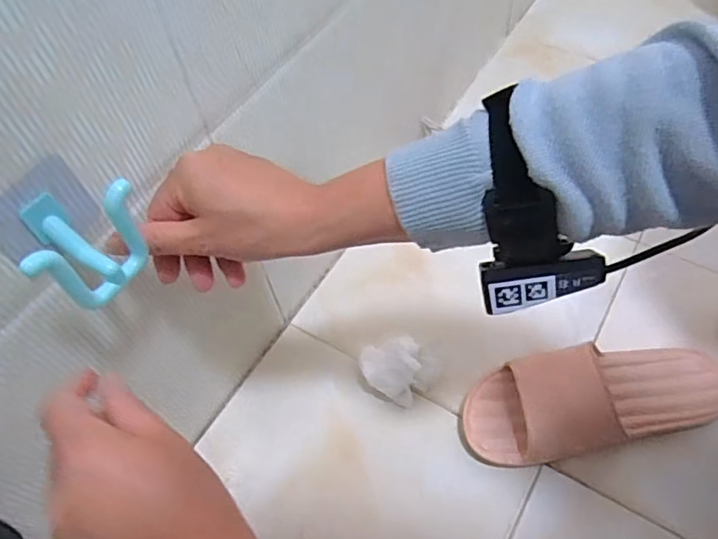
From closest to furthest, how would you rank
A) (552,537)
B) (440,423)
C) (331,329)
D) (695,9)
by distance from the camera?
(552,537), (440,423), (331,329), (695,9)

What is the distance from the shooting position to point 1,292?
1.043 ft

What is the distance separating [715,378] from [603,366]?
112mm

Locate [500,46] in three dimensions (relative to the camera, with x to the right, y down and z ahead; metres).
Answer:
(0.235, -0.369, 0.922)

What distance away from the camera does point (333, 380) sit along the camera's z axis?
0.595 metres

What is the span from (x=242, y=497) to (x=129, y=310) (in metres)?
0.228

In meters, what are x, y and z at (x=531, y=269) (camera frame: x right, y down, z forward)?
(0.099, 0.000, 0.317)

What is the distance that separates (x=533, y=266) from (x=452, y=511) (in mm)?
301

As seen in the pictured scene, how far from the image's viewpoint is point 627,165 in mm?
258

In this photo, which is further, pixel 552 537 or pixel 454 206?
pixel 552 537

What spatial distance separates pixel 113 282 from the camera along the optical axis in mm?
331

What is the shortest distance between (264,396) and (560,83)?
44.0 cm

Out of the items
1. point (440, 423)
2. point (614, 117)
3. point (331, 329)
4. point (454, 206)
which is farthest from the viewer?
point (331, 329)

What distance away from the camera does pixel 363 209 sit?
0.317 metres

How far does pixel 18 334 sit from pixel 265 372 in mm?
299

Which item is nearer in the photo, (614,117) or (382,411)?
(614,117)

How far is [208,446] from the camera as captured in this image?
22.41 inches

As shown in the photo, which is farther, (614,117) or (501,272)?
(501,272)

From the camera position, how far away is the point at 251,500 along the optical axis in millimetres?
532

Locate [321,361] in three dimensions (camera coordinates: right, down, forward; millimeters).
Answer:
(-39, 99, 607)

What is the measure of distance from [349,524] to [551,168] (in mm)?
384

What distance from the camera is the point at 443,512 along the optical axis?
0.517 meters

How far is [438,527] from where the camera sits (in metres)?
0.508
